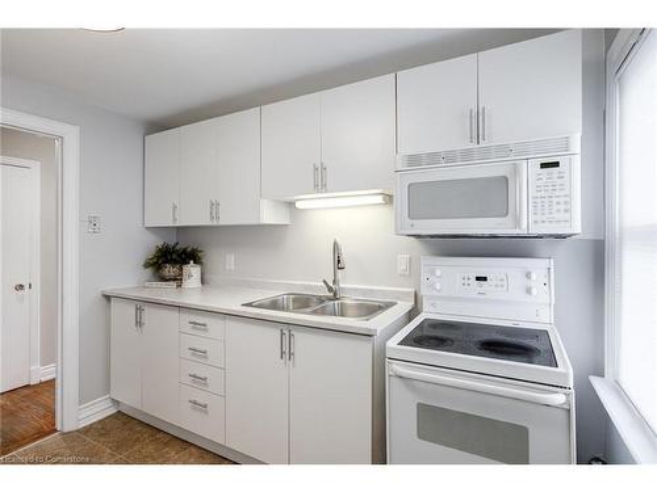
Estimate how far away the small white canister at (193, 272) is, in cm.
255.9
